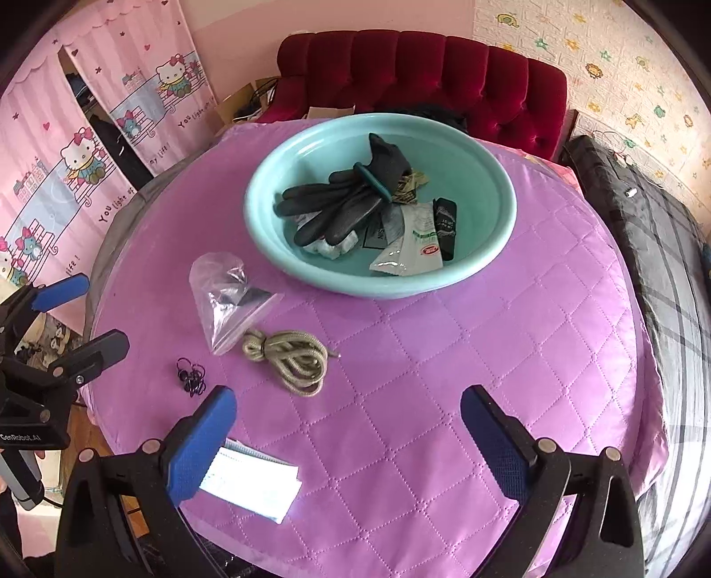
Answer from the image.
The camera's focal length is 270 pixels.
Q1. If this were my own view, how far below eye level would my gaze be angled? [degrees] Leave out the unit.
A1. 60

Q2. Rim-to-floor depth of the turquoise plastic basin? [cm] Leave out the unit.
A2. 9.7

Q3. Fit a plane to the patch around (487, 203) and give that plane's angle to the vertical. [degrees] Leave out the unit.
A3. 22

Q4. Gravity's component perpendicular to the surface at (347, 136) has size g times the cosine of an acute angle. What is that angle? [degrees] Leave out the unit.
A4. 64

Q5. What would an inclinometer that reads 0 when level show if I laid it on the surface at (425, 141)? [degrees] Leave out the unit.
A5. 62

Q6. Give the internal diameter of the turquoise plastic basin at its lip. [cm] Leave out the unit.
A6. 25.4

